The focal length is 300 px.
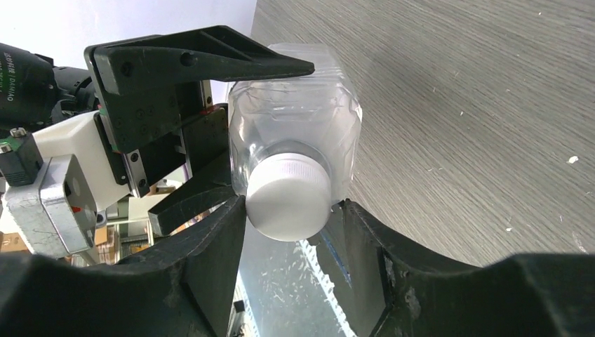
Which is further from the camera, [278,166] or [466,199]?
[466,199]

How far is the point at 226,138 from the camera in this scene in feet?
0.866

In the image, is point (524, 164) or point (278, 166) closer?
point (278, 166)

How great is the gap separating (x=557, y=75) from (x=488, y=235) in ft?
0.391

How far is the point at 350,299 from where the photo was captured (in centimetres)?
38.4

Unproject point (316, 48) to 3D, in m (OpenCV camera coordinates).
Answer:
(0.014, -0.100, 0.249)

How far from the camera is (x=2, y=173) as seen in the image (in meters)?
0.132

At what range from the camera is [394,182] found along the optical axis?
0.313 metres

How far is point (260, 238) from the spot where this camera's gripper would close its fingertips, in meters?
0.519

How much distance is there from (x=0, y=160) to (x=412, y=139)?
11.28 inches

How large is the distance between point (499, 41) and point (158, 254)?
254mm

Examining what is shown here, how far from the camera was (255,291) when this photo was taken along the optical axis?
0.699 meters

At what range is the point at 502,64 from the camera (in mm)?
216

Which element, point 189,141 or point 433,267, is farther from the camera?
point 189,141

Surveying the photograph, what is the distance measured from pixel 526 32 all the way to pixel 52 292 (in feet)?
0.880

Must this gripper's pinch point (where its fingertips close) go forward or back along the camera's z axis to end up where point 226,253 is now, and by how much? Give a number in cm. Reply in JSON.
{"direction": "back", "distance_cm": 4.1}

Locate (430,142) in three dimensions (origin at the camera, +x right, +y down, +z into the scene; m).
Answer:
(0.118, -0.025, 0.272)

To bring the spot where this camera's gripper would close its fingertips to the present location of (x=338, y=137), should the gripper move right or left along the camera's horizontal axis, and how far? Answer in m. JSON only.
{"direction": "right", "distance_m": 0.025}

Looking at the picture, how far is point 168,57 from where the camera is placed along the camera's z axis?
16.5 cm

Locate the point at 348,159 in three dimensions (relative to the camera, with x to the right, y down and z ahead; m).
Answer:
(0.028, -0.006, 0.176)

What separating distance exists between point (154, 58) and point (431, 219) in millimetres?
253

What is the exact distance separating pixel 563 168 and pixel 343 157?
0.142m

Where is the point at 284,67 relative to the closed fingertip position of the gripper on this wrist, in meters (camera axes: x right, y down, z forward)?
(-0.006, -0.082, 0.044)

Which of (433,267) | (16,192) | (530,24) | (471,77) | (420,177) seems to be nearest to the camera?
(433,267)

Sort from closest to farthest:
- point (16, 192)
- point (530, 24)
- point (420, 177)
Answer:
point (16, 192) → point (530, 24) → point (420, 177)

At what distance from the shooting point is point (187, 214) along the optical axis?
0.215 meters

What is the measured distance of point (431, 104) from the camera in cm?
26.9
